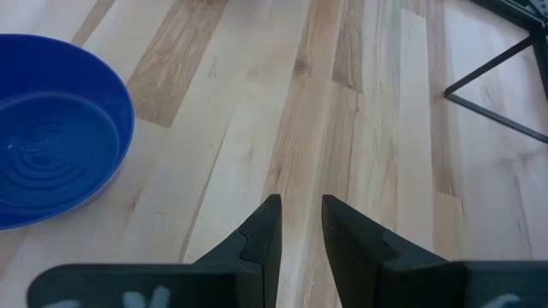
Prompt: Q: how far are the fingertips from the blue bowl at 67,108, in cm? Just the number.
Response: 19.3

